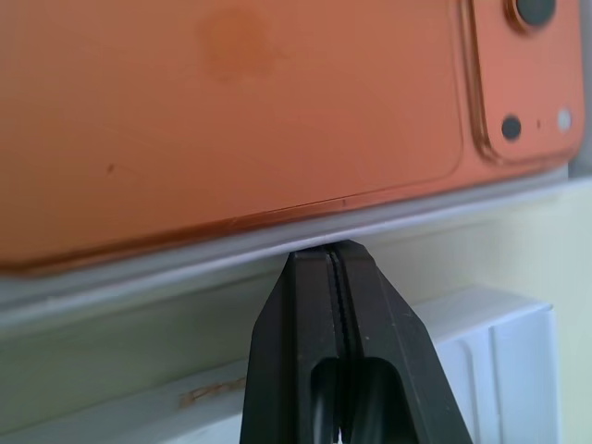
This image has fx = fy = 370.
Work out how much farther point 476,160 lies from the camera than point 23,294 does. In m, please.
About 0.021 m
